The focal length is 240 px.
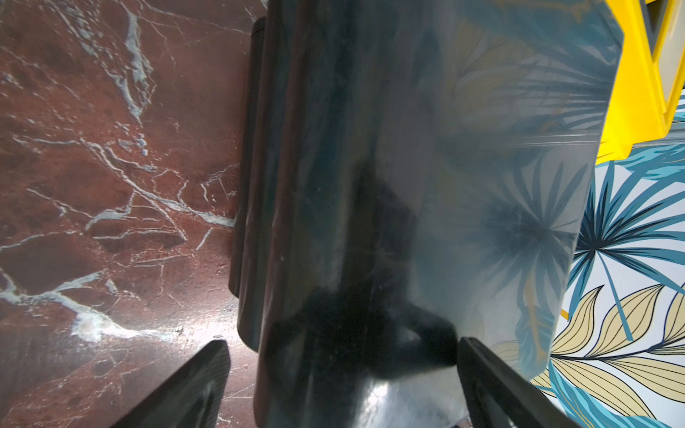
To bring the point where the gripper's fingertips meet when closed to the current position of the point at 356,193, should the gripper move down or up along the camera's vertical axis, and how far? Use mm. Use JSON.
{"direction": "up", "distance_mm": 56}

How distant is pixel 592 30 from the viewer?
0.12 metres

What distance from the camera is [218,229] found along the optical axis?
0.710 ft

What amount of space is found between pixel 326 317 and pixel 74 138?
21.5 centimetres

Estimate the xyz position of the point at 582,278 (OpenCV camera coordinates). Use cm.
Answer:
(64.3, 16.3, 63.8)

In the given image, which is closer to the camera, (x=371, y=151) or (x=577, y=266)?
(x=371, y=151)

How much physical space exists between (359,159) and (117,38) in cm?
21.2

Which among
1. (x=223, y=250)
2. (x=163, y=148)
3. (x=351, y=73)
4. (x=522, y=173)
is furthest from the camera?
(x=223, y=250)

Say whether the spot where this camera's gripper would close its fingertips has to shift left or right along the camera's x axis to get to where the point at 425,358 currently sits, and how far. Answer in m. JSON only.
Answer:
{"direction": "right", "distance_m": 0.032}

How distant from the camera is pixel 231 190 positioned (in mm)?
217

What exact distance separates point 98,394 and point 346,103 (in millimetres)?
284

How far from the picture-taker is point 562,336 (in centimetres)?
65.2

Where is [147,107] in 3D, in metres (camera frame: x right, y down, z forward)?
(-0.147, -0.074, 0.180)

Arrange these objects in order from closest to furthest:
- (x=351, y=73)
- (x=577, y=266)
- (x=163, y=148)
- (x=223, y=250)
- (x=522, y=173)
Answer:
1. (x=351, y=73)
2. (x=522, y=173)
3. (x=163, y=148)
4. (x=223, y=250)
5. (x=577, y=266)

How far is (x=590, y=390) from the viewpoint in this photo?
59.2 centimetres

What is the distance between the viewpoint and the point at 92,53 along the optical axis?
16.2cm

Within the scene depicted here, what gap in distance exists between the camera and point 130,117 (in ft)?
0.58

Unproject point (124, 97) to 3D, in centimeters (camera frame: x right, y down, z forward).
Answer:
(-15.7, -7.8, 17.3)

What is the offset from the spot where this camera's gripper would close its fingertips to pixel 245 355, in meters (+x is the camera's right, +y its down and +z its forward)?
(-0.098, 0.086, 0.150)

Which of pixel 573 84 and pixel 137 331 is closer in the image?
pixel 573 84

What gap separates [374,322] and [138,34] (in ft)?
0.78

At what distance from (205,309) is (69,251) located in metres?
0.10

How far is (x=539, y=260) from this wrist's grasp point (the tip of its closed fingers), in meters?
0.12

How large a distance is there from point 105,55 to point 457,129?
0.23 m

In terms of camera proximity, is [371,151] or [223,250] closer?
[371,151]

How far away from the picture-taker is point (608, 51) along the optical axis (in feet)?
0.44

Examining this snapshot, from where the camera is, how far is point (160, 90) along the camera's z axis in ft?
0.60
